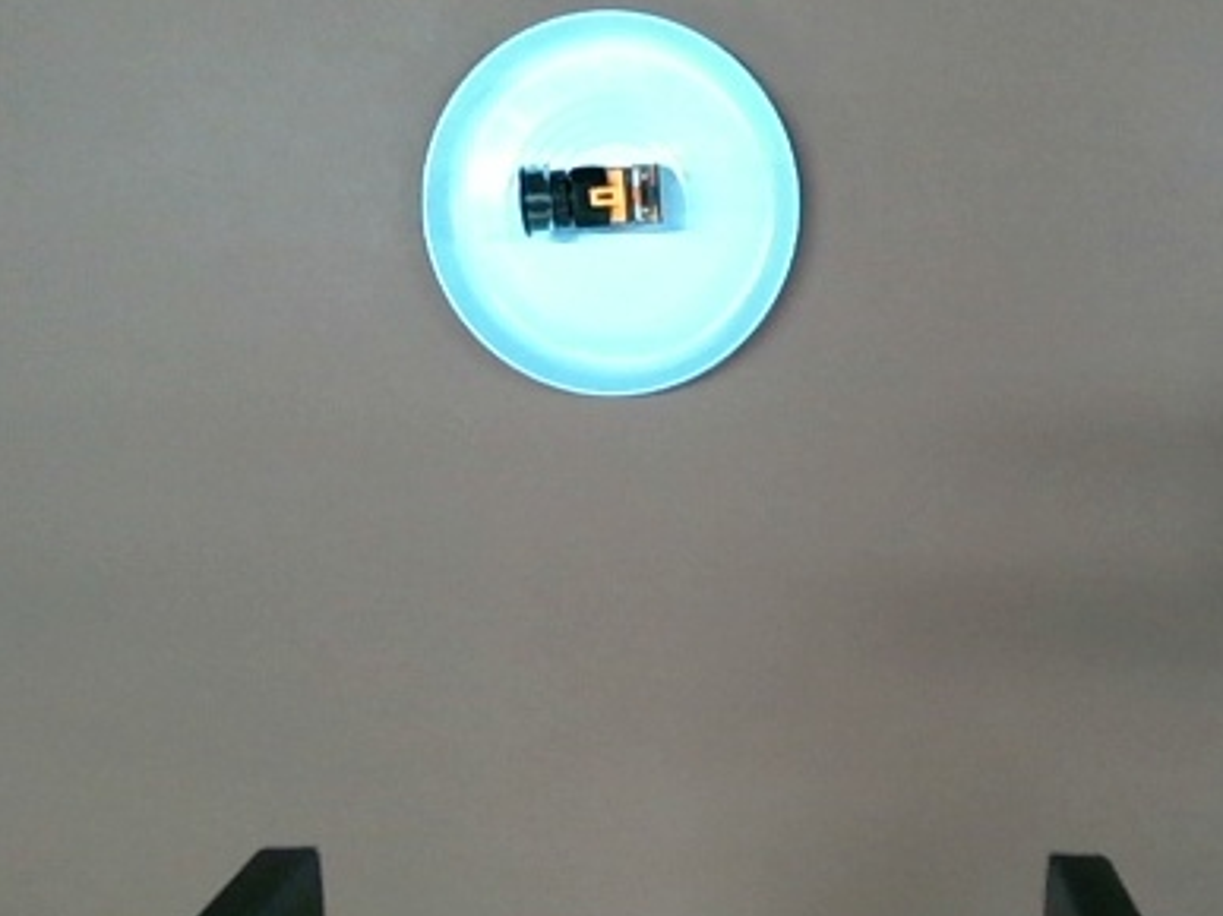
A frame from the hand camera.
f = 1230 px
Not the length, the width: how wide is the light blue plate seen at (602, 311)?
Answer: 18.3 centimeters.
Estimate the camera's range to the light blue plate seen at (602, 311).
Answer: 61.5 centimeters.
